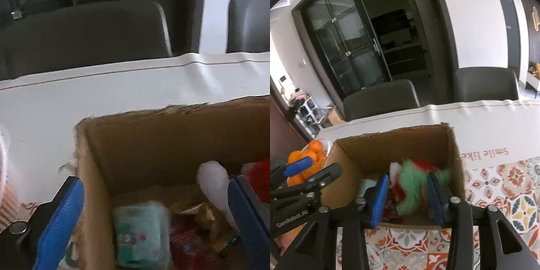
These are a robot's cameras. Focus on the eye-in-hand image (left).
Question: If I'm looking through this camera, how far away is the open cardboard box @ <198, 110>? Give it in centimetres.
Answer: Approx. 19.9 cm

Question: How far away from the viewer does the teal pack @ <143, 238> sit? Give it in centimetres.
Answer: Approx. 22.7 cm

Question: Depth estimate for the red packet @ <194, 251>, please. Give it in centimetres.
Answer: Approx. 23.4 cm

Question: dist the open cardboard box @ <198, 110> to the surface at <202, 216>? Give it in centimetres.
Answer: Approx. 12.5 cm

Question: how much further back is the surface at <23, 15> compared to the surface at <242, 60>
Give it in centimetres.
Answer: Approx. 73.2 cm

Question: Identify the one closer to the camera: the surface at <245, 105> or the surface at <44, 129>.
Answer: The surface at <245, 105>

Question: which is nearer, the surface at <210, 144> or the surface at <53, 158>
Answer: The surface at <210, 144>

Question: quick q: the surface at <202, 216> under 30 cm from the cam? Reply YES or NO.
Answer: YES

